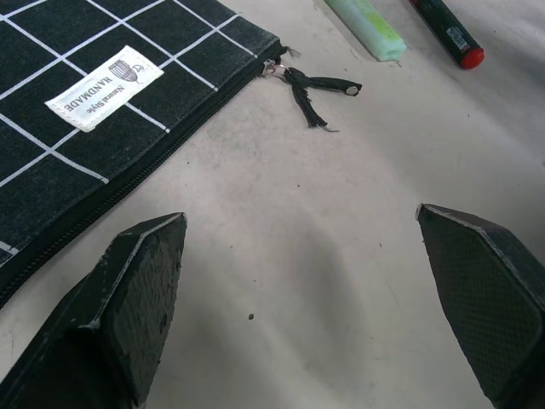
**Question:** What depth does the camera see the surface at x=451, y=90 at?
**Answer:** 23.3 centimetres

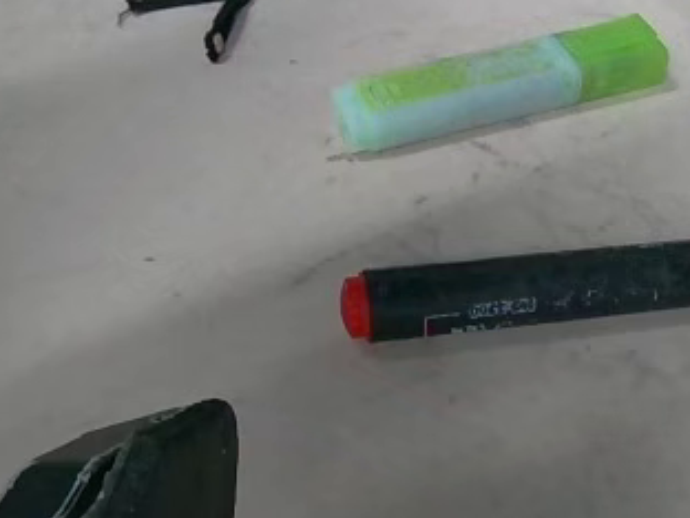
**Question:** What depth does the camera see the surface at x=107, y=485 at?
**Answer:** 7.2 centimetres

